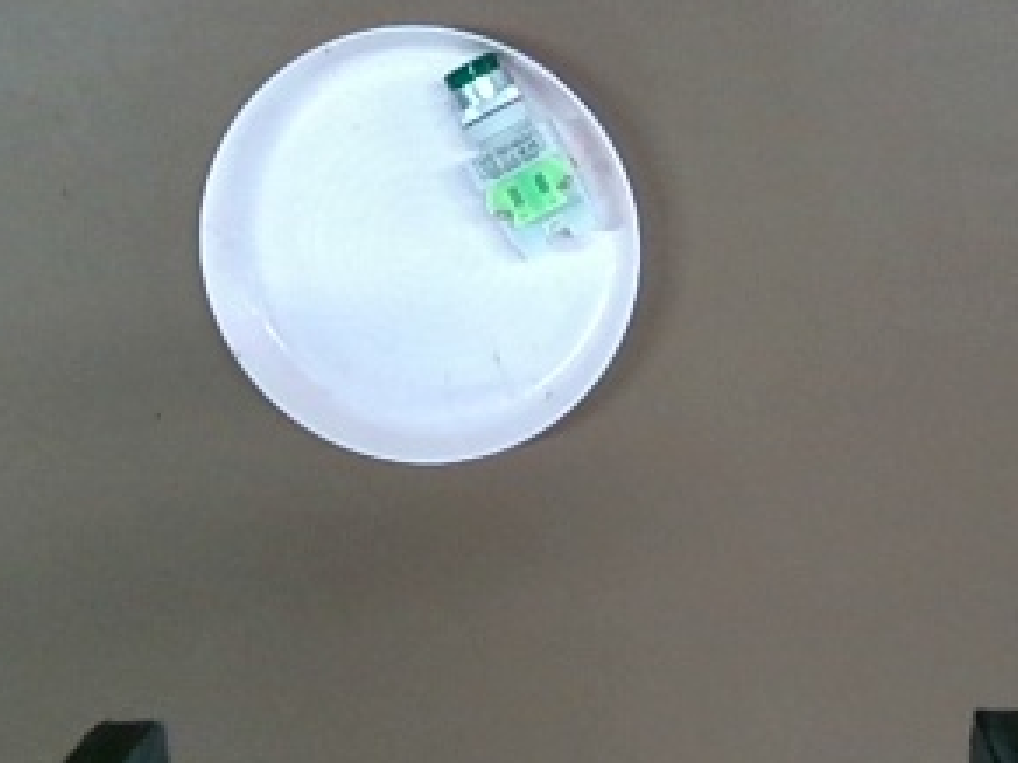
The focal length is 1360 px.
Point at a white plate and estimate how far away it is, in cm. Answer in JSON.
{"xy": [379, 306], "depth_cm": 58.4}
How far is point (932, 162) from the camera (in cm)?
56.6
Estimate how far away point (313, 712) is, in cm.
61.7
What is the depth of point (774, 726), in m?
0.608
